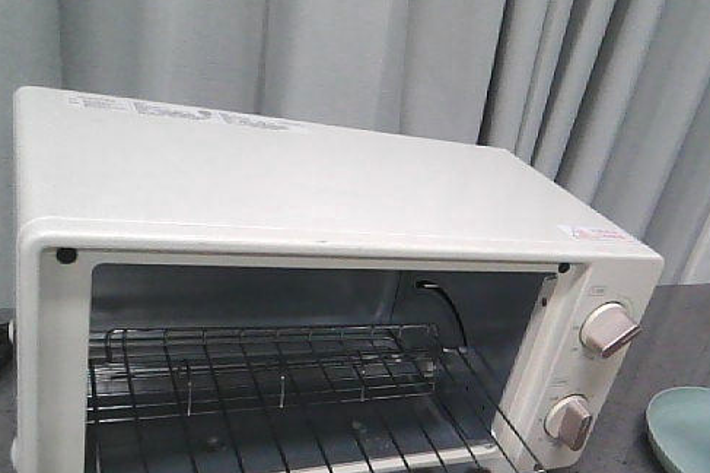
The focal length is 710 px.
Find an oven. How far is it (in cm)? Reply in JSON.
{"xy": [279, 316], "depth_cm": 57.7}
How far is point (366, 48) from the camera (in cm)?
59.8
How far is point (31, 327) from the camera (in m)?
0.300
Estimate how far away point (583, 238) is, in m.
0.444
